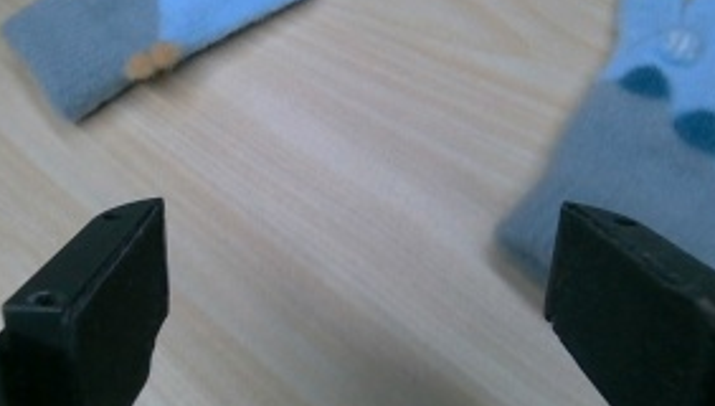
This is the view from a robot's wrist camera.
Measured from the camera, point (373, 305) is 0.153m away.
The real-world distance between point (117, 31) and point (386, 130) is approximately 0.101m.
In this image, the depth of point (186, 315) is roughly 0.154m.
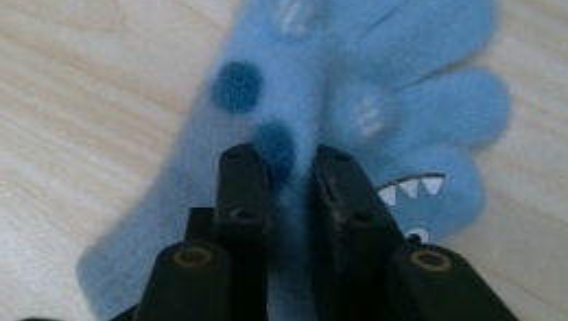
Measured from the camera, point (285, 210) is 0.092m away.
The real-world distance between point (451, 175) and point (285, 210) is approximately 0.035m.
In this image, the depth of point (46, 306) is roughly 0.121m.
